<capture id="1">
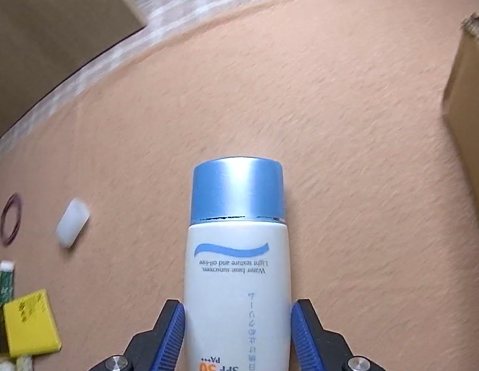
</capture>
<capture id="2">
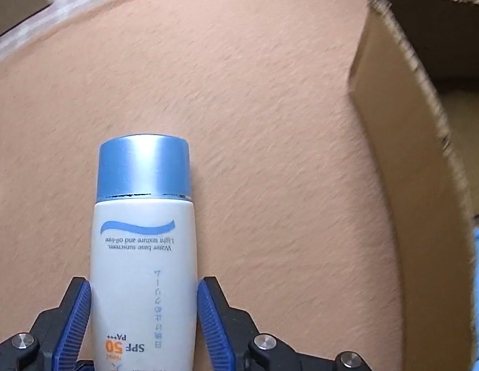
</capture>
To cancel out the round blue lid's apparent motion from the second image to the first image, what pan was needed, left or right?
right
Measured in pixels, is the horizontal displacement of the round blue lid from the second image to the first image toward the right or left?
right
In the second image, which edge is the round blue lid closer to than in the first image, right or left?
left
